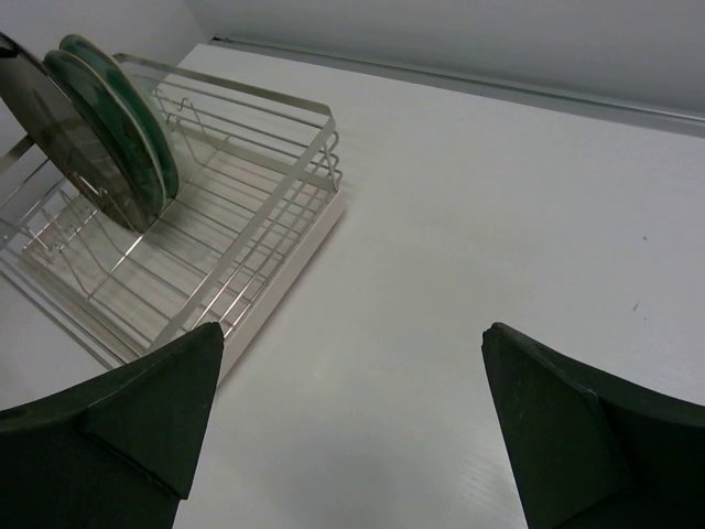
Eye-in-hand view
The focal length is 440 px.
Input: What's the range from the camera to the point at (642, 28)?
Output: 0.466 metres
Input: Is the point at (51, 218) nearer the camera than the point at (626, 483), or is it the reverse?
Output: The point at (626, 483)
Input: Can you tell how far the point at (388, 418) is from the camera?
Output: 0.396 metres
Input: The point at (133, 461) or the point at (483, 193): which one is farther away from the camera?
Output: The point at (483, 193)
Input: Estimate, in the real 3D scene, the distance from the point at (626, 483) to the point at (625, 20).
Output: 0.560 metres
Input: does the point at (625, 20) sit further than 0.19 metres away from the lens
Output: Yes
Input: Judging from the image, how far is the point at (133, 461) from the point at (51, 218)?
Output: 0.645 metres
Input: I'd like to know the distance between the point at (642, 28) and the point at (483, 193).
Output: 0.245 metres
